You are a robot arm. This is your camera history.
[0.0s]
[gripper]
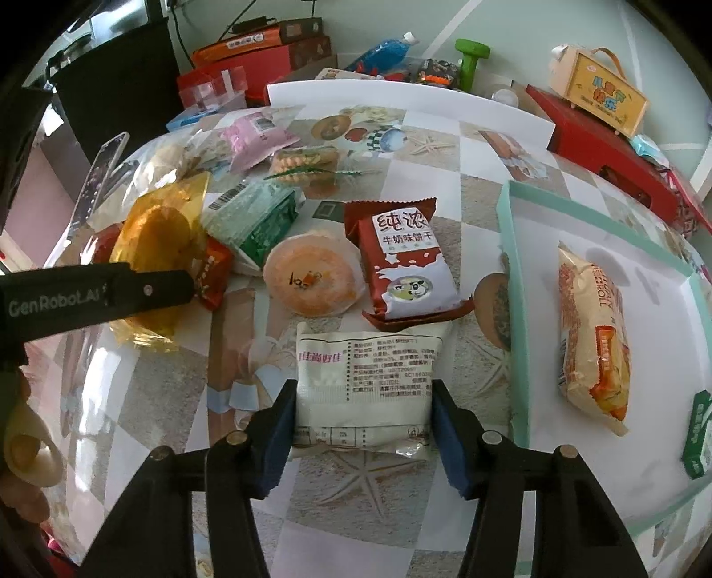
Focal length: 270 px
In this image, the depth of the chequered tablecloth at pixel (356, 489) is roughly 10.5 cm.
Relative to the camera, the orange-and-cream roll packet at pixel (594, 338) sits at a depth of 9.2 cm.
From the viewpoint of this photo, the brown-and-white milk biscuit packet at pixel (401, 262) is 13.2 cm away.
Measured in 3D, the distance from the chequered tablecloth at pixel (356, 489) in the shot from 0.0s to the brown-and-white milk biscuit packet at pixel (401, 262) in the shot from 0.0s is 11.0 cm.
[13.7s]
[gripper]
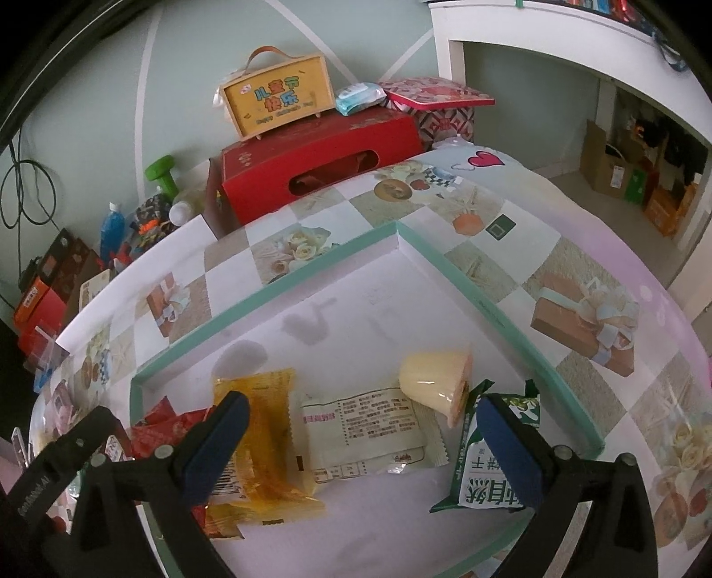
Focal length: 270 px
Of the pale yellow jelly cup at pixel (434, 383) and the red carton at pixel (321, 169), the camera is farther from the red carton.
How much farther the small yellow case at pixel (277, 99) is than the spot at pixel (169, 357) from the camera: 18.3 cm.
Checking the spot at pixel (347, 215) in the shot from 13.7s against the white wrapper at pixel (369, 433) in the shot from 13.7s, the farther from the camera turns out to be the spot at pixel (347, 215) in the shot from 13.7s.
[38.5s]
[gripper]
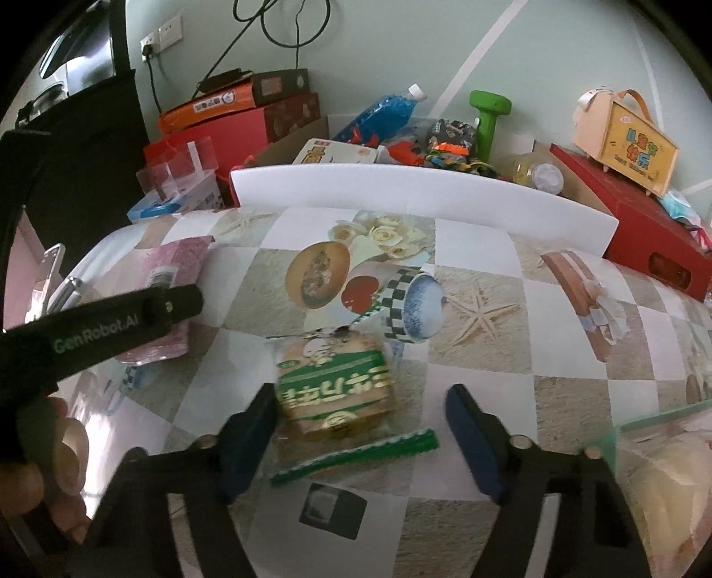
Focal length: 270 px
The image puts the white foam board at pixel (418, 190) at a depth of 21.5 cm.
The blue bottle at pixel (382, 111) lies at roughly 34.9 cm from the camera.
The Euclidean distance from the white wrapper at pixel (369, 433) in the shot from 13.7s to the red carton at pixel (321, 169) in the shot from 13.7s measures 38.1 cm.
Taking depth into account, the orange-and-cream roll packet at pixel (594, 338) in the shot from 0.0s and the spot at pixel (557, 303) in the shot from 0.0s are 5.8 cm apart.
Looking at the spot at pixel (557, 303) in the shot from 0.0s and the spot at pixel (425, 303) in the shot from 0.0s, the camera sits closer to the spot at pixel (425, 303) in the shot from 0.0s.
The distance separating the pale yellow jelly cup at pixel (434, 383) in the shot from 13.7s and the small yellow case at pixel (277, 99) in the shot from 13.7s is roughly 54.1 cm.
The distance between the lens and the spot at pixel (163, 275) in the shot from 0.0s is 10.5 cm.
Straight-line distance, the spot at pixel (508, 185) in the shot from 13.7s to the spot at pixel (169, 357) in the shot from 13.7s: 40.5 cm.
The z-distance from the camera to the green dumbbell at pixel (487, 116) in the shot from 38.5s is 33.1 cm.
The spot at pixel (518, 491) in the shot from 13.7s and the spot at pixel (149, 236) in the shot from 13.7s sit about 63.0 cm from each other.
